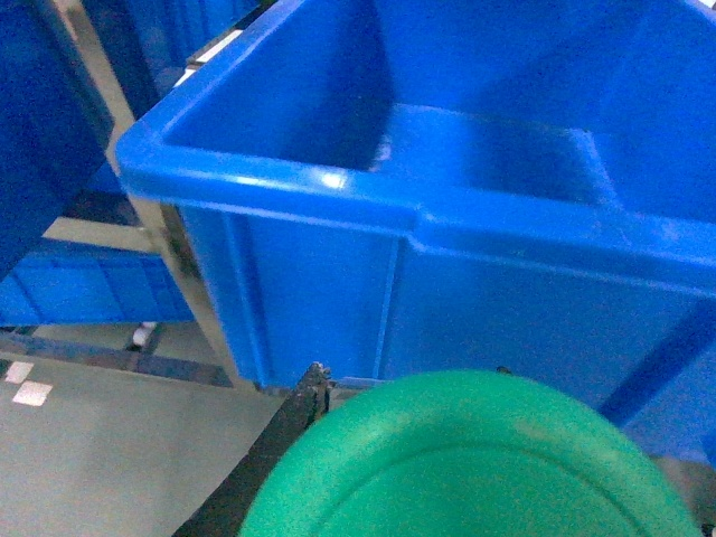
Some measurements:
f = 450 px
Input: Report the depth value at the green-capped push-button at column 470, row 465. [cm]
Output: Seen from the camera, the green-capped push-button at column 470, row 465 lies at a depth of 6.6 cm.
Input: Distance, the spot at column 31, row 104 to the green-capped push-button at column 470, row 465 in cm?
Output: The distance separating the spot at column 31, row 104 and the green-capped push-button at column 470, row 465 is roughly 41.9 cm.
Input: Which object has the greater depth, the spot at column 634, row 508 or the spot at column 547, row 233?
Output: Between the spot at column 634, row 508 and the spot at column 547, row 233, the one lying at greater depth is the spot at column 547, row 233.
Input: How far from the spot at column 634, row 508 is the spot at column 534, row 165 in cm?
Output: A straight line from the spot at column 534, row 165 to the spot at column 634, row 508 would be 51.2 cm long.
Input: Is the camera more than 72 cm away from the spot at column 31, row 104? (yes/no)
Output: No.
